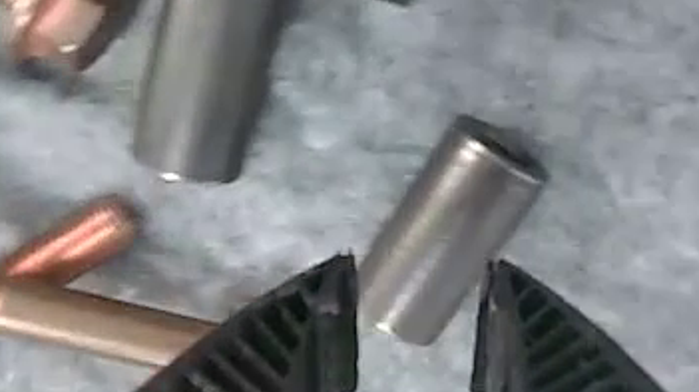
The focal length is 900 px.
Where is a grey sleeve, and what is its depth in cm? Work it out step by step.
Pixel: (450, 232)
Edges: (381, 329), (511, 135)
Apparent size = √((511 - 381)² + (329 - 135)²) = 234 px
Actual size ≈ 3.9 cm
Depth = focal length · actual size / apparent size = 900 · 3.9 / 234 = 15.0 cm
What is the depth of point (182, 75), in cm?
13.5
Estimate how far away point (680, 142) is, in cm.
14.8
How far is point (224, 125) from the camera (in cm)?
14.0
